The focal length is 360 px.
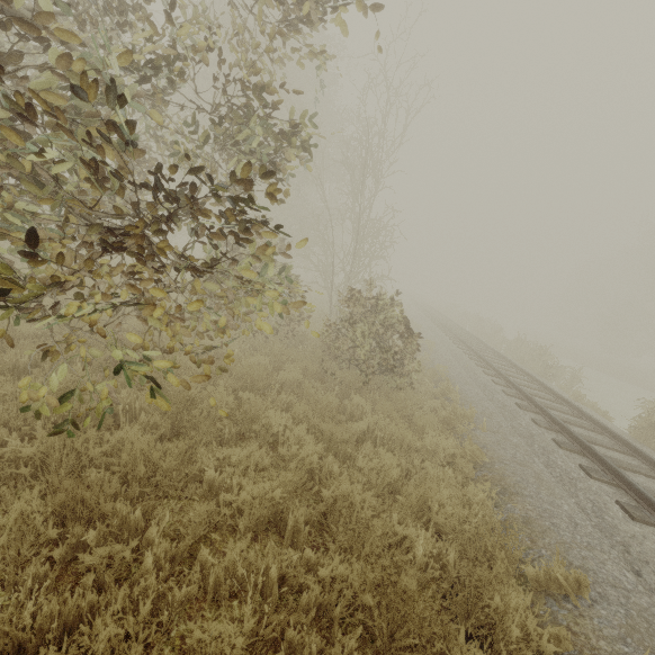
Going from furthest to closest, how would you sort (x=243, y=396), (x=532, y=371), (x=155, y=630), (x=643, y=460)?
(x=532, y=371), (x=643, y=460), (x=243, y=396), (x=155, y=630)

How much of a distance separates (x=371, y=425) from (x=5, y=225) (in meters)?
5.39

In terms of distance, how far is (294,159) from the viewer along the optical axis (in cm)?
473

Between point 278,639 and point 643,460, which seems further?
point 643,460

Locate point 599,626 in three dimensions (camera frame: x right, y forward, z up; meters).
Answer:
(2.42, 3.19, -2.66)

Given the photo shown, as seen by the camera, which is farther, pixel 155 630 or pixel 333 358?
pixel 333 358

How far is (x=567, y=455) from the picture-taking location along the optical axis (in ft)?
21.4

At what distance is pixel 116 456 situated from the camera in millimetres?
4004

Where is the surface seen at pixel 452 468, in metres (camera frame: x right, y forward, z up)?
(2.13, 6.09, -2.39)

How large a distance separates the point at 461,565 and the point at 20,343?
681 centimetres

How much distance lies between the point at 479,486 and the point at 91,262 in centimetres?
516

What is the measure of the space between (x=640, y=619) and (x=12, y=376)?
24.7 ft

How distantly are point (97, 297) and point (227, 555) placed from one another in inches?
90.5

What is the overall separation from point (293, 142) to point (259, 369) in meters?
3.69

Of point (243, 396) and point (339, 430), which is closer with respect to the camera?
point (339, 430)

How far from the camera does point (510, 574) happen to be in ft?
11.8

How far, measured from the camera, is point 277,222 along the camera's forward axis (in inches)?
919

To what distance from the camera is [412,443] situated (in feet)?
18.8

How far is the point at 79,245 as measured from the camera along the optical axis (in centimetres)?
300

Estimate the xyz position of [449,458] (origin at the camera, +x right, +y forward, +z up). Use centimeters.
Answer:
(206, 603, -220)

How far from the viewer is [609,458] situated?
269 inches

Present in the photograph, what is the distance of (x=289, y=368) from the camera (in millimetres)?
7656

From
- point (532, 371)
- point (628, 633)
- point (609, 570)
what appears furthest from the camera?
point (532, 371)
